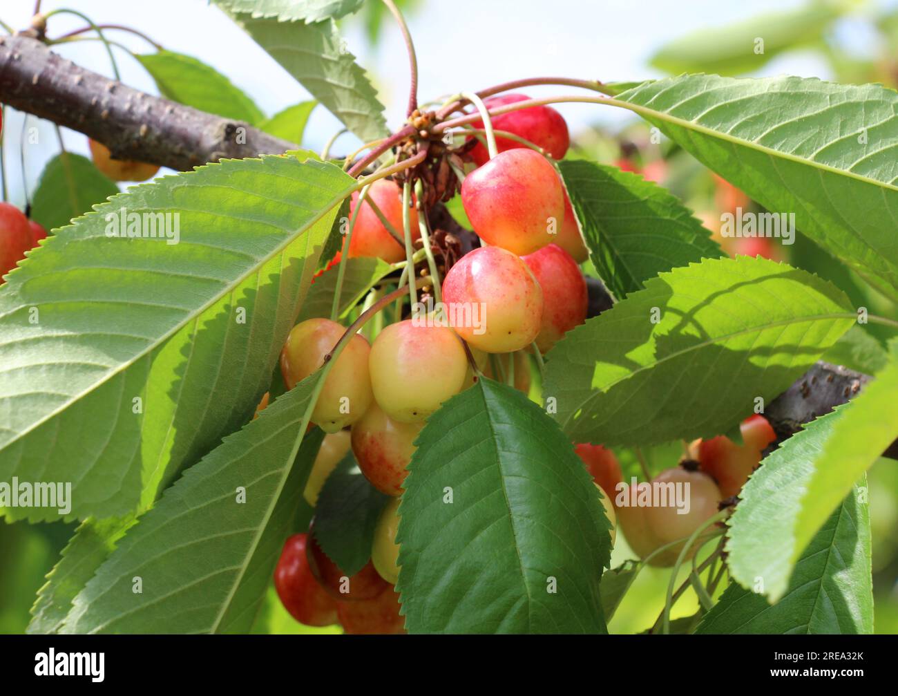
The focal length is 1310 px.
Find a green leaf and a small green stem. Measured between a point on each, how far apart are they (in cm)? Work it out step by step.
Green leaf: pixel (693, 351), depth ≈ 26.3 cm
Small green stem: pixel (345, 256), depth ≈ 26.0 cm
Difference across the image ≈ 7.2 cm
Depth difference = 26.3 − 26.0 = 0.3 cm
Straight-line distance = √(difference across the image² + depth difference²) = √(7.2² + 0.3²) = 7.2 cm
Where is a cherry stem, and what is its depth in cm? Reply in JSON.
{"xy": [524, 83], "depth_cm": 28.4}
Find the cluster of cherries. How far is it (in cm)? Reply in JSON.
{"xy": [436, 354], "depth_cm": 24.0}
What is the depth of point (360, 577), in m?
0.273
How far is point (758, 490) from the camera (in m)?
0.232
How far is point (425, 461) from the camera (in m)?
0.235
